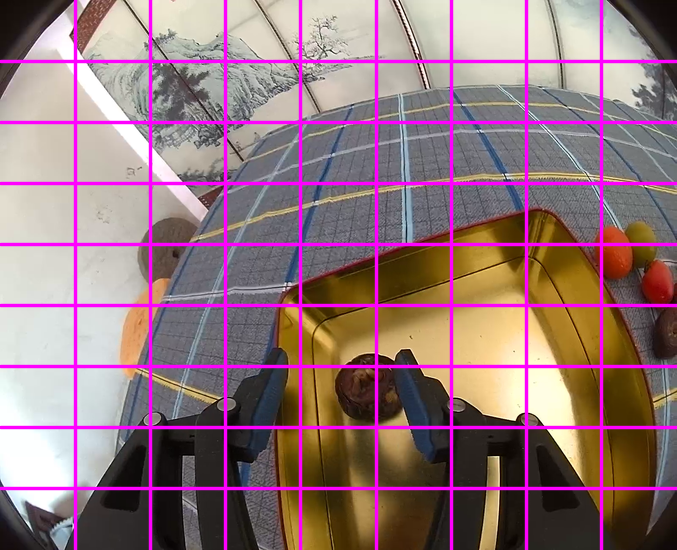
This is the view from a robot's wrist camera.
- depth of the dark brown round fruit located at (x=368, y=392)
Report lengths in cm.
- Approx. 12.8 cm
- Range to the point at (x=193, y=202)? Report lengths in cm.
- Approx. 145.7 cm
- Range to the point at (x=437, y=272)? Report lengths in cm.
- Approx. 15.5 cm
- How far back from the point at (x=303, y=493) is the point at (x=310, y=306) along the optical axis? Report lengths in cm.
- Approx. 6.3 cm
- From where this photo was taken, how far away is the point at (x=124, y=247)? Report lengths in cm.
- Approx. 106.6 cm
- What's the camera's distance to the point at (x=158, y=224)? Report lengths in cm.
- Approx. 121.3 cm
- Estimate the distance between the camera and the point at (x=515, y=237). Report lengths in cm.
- Approx. 13.1 cm
